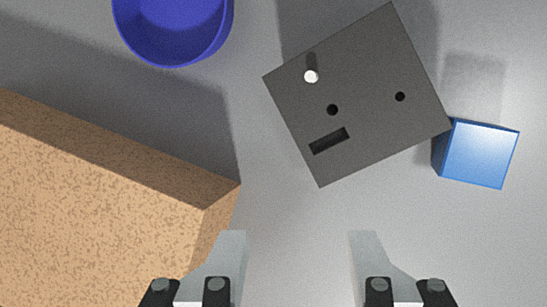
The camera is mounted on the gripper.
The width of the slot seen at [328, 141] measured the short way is 0.8 cm.
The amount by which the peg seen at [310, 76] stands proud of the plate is 0.9 cm.
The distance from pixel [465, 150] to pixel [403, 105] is 5.1 cm.
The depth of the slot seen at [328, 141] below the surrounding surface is 1.1 cm.
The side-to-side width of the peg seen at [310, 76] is 0.6 cm.
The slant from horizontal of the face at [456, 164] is 0 degrees.
